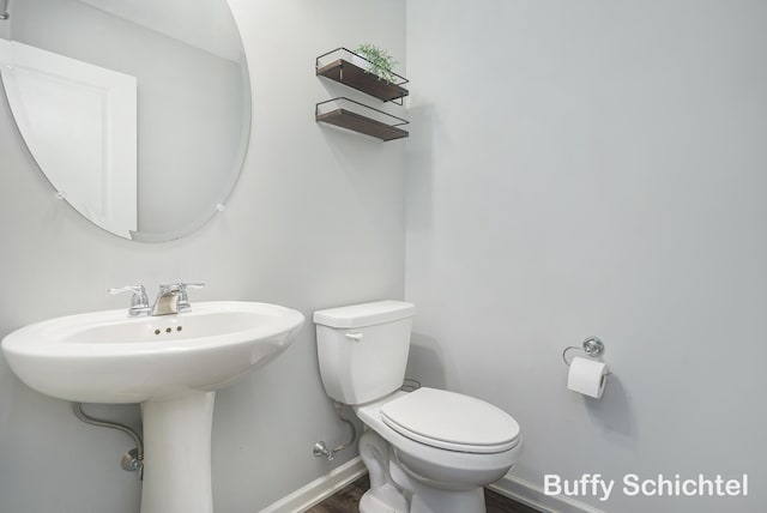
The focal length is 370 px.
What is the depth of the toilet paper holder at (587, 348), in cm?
137.8
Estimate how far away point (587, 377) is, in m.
1.300
